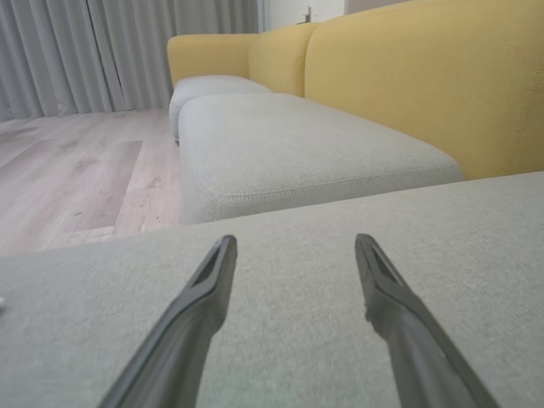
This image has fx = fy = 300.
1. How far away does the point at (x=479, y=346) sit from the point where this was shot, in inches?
The depth is 5.9 in.
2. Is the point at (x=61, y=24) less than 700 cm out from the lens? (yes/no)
yes
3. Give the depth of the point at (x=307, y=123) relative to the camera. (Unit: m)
That's 0.761 m.
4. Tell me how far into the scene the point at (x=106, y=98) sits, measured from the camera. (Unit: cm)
I'd say 322.7 cm.
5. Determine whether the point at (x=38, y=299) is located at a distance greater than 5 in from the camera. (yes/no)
yes
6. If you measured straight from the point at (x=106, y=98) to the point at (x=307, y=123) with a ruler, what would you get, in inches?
About 124.8 in, straight-line.
